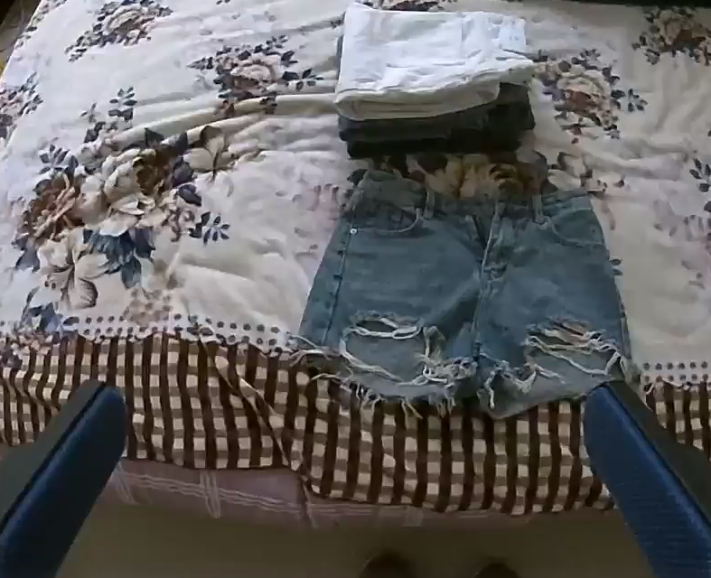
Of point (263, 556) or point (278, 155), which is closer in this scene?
point (278, 155)

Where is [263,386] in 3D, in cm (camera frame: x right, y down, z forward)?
(-12.0, 12.8, 71.6)

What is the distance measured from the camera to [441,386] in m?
0.676

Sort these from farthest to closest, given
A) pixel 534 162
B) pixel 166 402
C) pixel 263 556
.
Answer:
pixel 263 556 → pixel 534 162 → pixel 166 402

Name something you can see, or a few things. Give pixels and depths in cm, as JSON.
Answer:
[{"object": "floral bedspread", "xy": [188, 115], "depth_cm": 88.6}]

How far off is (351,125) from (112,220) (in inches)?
16.36

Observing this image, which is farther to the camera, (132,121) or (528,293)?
(132,121)

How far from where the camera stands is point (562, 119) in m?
0.849

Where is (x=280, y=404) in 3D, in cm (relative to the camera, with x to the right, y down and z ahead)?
(-9.6, 15.0, 70.7)

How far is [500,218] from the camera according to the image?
0.782 meters

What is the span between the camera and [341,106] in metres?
0.743

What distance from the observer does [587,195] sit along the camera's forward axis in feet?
2.602

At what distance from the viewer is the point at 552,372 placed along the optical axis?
694 millimetres

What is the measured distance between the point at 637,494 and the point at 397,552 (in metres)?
1.093

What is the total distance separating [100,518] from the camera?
112.3 cm

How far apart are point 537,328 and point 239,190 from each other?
483mm

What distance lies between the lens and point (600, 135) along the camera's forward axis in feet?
2.727

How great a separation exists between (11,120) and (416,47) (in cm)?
84.9
